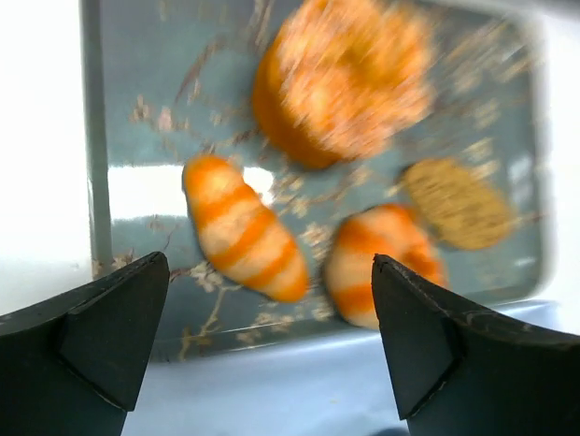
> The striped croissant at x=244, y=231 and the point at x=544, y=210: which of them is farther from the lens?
the point at x=544, y=210
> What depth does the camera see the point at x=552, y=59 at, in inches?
about 17.4 in
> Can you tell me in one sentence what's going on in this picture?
A dark two-fingered gripper is over a grey tray holding several orange and brown items that look like baked goods, some of them striped.
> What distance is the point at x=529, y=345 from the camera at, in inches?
about 2.2 in
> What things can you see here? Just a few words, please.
tray, striped pastries, round orange item, brownish oval item, gripper fingers
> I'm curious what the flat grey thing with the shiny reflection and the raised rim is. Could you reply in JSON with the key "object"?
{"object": "tray"}
